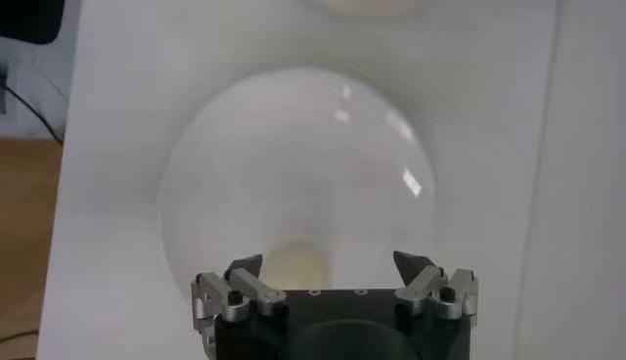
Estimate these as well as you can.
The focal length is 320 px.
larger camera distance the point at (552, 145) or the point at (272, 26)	the point at (552, 145)
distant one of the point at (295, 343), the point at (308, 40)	the point at (308, 40)
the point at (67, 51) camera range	74.1 centimeters
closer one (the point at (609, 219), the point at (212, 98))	the point at (212, 98)
